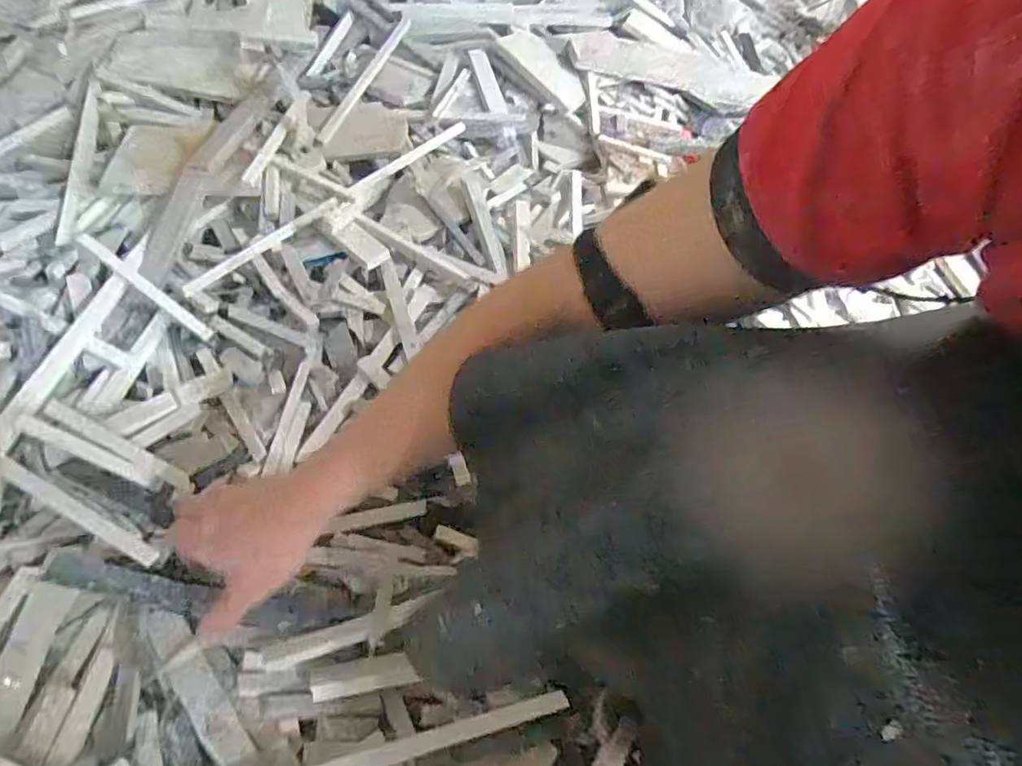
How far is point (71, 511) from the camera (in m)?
0.49
